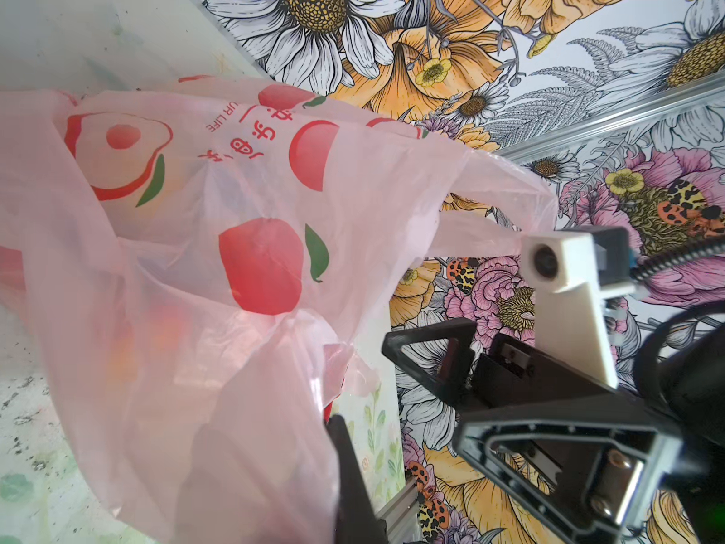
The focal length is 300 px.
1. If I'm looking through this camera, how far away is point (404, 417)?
approximately 84.7 centimetres
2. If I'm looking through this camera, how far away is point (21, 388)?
approximately 19.1 centimetres
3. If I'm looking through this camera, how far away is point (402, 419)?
approximately 84.9 centimetres
